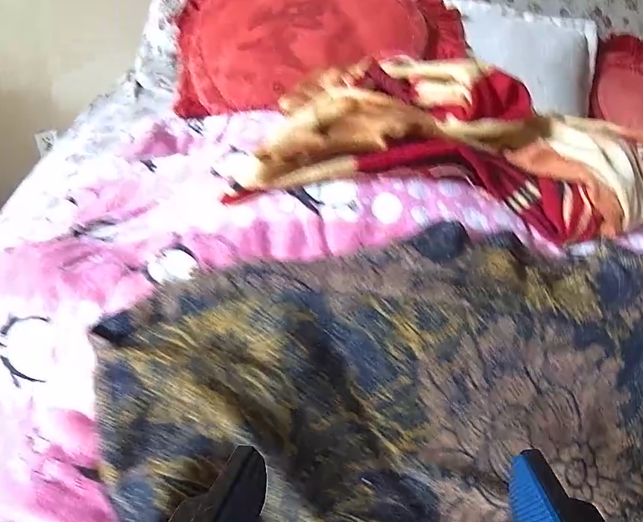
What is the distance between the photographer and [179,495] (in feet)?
0.532

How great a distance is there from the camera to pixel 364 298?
0.730 feet

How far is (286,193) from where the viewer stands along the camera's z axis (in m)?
0.310

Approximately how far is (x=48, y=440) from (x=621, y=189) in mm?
420

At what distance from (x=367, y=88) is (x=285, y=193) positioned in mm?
162

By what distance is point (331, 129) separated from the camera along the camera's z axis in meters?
0.324

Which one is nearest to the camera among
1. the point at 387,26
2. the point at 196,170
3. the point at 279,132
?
the point at 279,132

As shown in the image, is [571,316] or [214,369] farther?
[571,316]

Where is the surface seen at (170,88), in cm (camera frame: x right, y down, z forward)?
(-27.3, -31.5, 75.5)

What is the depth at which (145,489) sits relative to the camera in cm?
16.4

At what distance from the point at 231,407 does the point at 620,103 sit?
0.851 m

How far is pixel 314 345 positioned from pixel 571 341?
0.135 meters

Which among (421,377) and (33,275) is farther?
(33,275)

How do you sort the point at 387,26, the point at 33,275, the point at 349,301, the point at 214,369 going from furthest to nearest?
the point at 387,26 > the point at 33,275 > the point at 349,301 > the point at 214,369

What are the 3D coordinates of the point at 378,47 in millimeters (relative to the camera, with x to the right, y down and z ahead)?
(70, -308, 601)

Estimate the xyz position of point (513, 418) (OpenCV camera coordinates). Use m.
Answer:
(0.096, 0.078, 0.206)

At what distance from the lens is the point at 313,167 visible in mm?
311

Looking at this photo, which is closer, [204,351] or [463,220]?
[204,351]

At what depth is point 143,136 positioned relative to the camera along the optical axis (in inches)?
20.74

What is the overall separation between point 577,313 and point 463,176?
147 millimetres

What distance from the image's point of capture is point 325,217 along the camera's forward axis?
298mm

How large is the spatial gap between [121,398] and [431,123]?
27.6 centimetres

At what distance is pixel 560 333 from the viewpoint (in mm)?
215
